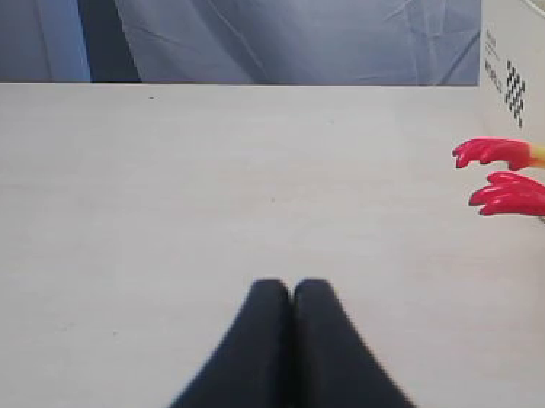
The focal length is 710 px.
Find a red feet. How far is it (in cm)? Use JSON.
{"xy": [486, 150], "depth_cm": 39.1}
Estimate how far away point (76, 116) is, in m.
0.648
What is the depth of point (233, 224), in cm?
49.0
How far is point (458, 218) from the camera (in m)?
0.491
